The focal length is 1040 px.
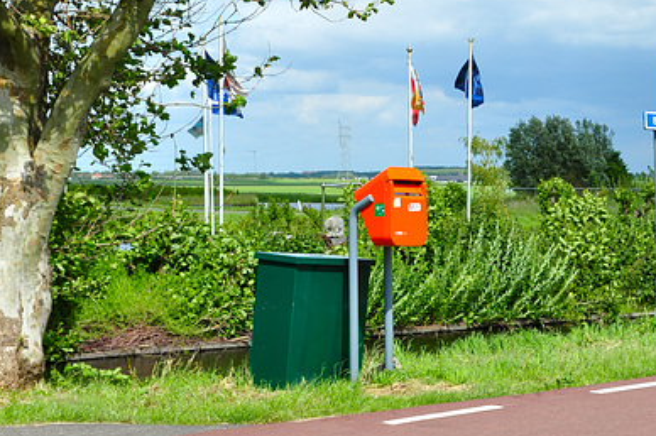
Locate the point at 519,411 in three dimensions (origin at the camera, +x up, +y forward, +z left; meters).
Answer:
(-1.45, 7.67, -1.43)

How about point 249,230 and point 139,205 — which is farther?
point 249,230

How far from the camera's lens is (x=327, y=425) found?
24.2 ft

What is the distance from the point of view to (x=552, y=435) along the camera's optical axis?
22.3ft

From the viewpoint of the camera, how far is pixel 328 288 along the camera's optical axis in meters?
9.05

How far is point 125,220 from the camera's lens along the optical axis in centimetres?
1250

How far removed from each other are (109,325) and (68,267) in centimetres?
322

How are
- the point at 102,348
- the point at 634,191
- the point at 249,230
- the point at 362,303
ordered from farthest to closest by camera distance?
1. the point at 634,191
2. the point at 249,230
3. the point at 102,348
4. the point at 362,303

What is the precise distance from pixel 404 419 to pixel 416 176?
7.51 feet

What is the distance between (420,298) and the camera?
53.0ft

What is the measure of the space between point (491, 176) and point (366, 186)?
37.1 m

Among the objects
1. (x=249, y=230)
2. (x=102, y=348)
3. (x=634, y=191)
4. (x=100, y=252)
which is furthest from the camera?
(x=634, y=191)

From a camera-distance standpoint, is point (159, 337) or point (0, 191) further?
point (159, 337)

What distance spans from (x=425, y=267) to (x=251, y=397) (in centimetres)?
915

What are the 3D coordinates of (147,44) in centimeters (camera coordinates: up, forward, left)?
(185, 1122, 192)

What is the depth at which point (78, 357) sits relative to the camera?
14288 millimetres

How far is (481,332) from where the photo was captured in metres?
16.3

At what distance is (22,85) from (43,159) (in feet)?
2.54

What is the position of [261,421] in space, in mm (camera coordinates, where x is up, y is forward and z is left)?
(-1476, 7565, 480)

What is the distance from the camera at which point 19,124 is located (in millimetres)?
10412

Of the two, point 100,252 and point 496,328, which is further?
point 496,328

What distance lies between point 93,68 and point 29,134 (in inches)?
36.2

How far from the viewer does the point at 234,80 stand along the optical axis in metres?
11.2
